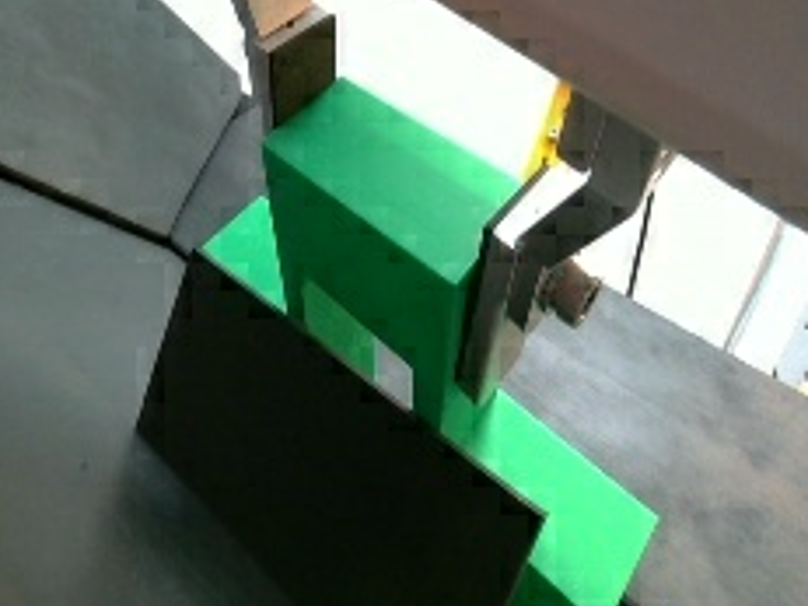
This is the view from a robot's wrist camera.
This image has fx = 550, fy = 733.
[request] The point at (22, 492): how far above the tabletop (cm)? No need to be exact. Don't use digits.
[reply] zero centimetres
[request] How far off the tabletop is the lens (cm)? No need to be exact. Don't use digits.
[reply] seven centimetres
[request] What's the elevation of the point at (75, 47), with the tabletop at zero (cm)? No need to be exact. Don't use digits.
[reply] nine centimetres
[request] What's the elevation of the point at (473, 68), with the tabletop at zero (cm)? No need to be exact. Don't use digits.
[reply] twenty-seven centimetres
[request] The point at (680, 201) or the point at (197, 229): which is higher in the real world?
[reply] the point at (680, 201)
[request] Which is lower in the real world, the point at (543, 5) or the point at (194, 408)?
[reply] the point at (194, 408)
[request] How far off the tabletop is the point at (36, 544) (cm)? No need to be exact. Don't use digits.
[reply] zero centimetres
